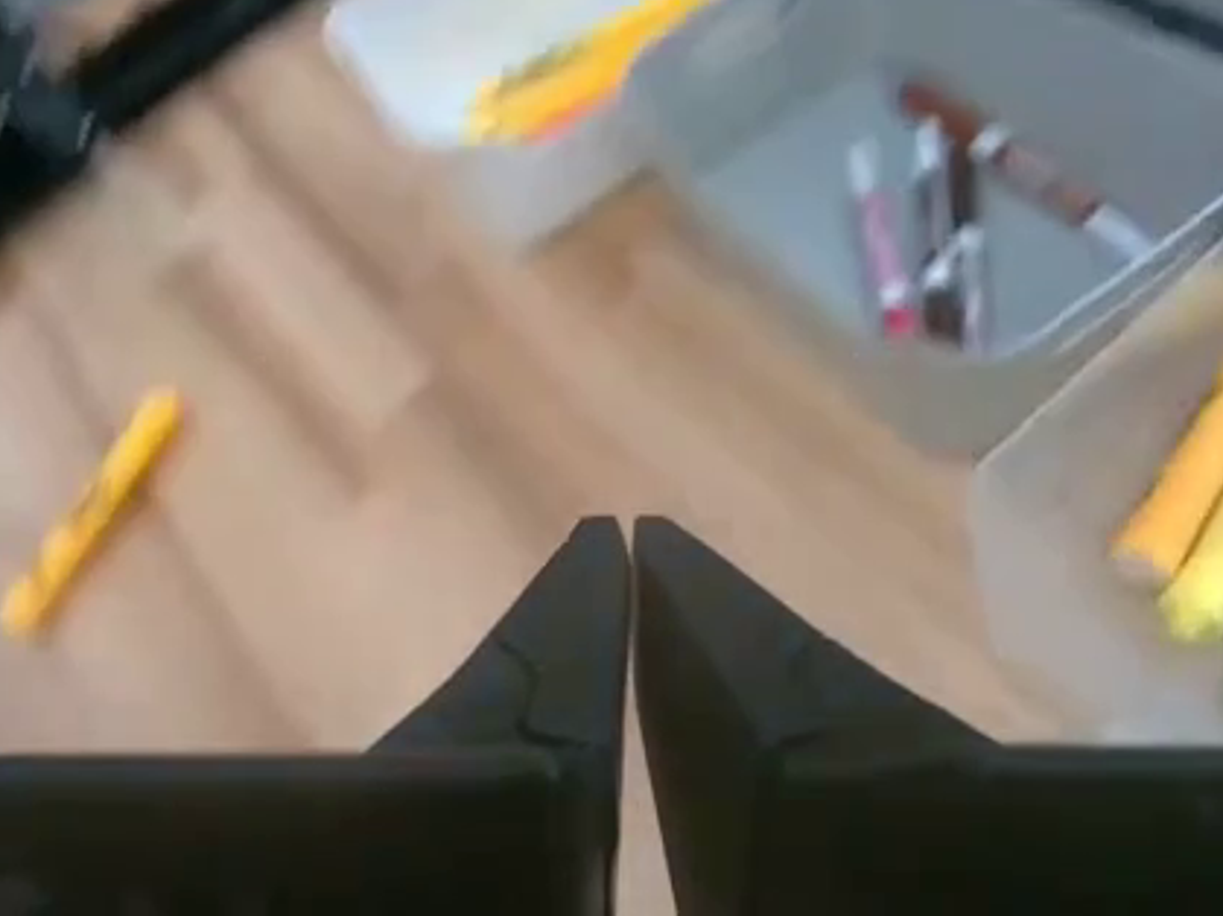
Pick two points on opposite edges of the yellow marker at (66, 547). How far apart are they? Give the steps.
True size ≈ 12.5 cm
Endpoints: (8, 633), (173, 393)
Size in pixels = sqrt((173 - 8)^2 + (633 - 393)^2) = 291 px
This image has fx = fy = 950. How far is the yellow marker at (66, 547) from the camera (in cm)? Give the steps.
Distance from the camera = focal length * true size / size in pixels = 950 * 12.5 / 291 = 40.8 cm
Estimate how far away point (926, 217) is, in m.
0.388
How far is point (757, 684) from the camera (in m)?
0.067
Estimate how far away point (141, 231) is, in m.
0.537
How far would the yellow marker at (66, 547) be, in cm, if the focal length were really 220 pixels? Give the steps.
Distance from the camera = focal length * true size / size in pixels = 220 * 12.5 / 291 = 9.5 cm
